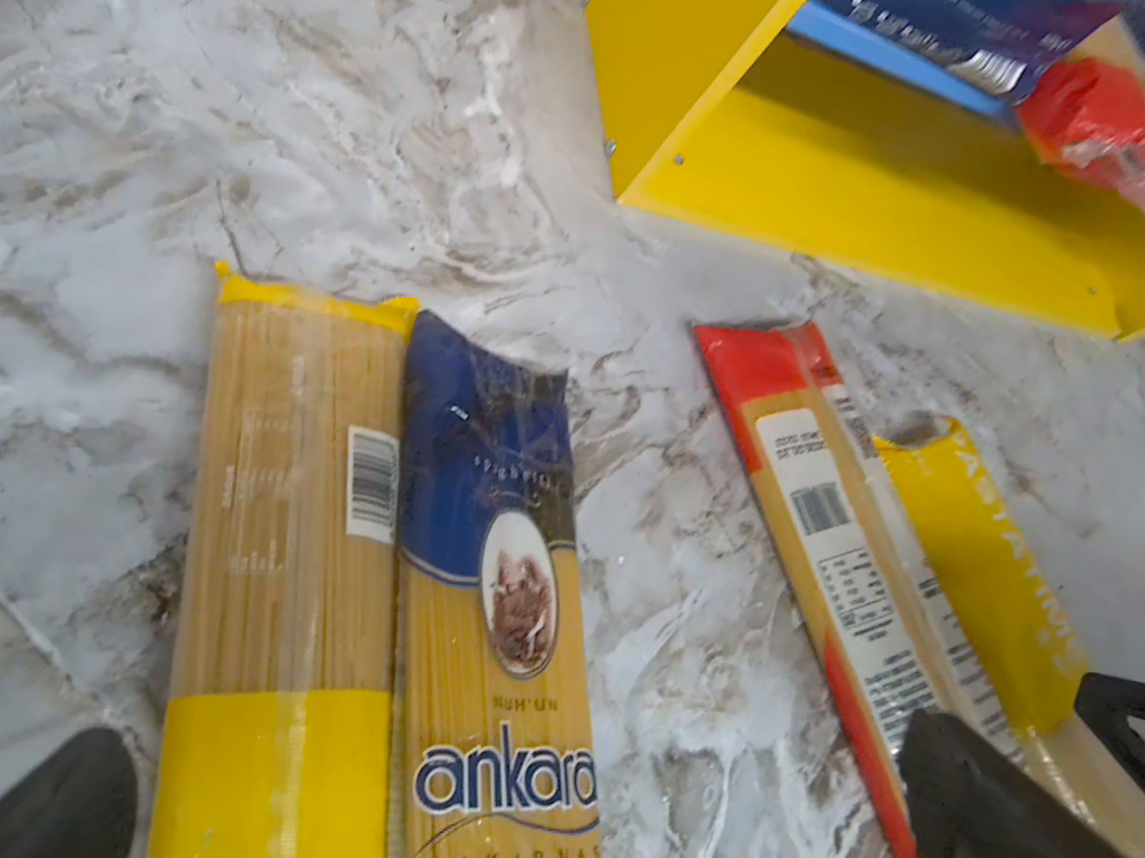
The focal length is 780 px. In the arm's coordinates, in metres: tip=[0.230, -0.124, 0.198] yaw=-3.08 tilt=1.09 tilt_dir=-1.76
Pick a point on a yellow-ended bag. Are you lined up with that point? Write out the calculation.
Yellow-ended bag: pixel (282, 584)
Spot straight below the gripper: (261, 834)
Gap right in the picture ≈ -0.005 m (measured in the arm's xy plane; from this camera angle, the point appears right of the landing spot)
Gap up in the picture ≈ 0.064 m
Picture right, in the arm's axes = (cos(yaw), sin(yaw)) = (cos(-3.08), sin(-3.08)) = (-0.998, -0.062)
Picture up, in the arm's axes = (-sin(yaw), cos(yaw)) = (0.062, -0.998)
Move = gap right * picture right + gap up * picture up = -0.005 * (-0.998, -0.062) + 0.064 * (0.062, -0.998) = (0.009, -0.064) m
Goal = tip + move = (0.230, -0.124) + (0.009, -0.064) = (0.239, -0.188) m
Distance to move = sqrt(0.009^2 + (-0.064)^2) = 0.065 m
Lined up (within 0.02 m)? 0.065 >= 0.02, so no
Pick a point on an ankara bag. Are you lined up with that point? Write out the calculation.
Ankara bag: pixel (497, 679)
Spot straight below the gripper: (261, 834)
Gap right in the picture ≈ 0.071 m
Gap up in the picture ≈ 0.043 m
Picture right, in the arm's axes = (cos(yaw), sin(yaw)) = (cos(-3.08), sin(-3.08)) = (-0.998, -0.062)
Picture up, in the arm's axes = (-sin(yaw), cos(yaw)) = (0.062, -0.998)
Move = gap right * picture right + gap up * picture up = 0.071 * (-0.998, -0.062) + 0.043 * (0.062, -0.998) = (-0.068, -0.047) m
Goal = tip + move = (0.230, -0.124) + (-0.068, -0.047) = (0.162, -0.171) m
Distance to move = sqrt((-0.068)^2 + (-0.047)^2) = 0.083 m
Lined up (within 0.02 m)? 0.083 >= 0.02, so no
